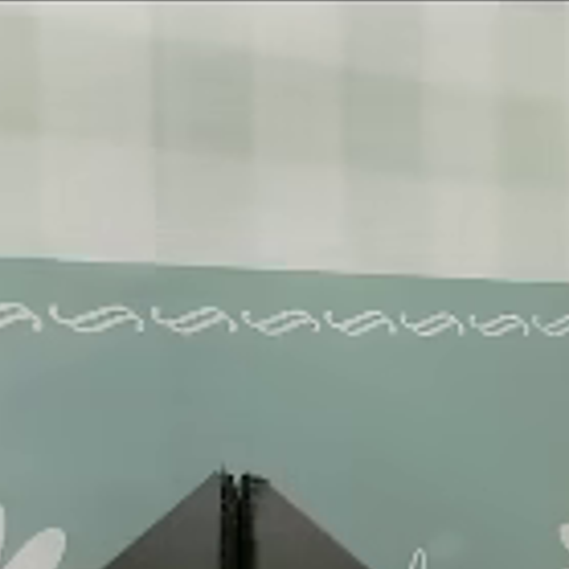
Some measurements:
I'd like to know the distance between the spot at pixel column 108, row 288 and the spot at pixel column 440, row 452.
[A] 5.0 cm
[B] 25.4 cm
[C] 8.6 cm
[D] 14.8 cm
D
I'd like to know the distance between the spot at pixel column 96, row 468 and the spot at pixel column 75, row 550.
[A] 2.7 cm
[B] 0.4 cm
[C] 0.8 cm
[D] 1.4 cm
A
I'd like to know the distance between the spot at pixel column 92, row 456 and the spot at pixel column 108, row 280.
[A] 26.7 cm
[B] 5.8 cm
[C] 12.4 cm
B
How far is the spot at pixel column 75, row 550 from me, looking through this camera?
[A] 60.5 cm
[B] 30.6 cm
B
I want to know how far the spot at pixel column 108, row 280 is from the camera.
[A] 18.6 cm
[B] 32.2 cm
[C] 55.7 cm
B
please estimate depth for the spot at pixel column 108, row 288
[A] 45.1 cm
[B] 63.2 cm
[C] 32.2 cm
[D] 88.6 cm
C
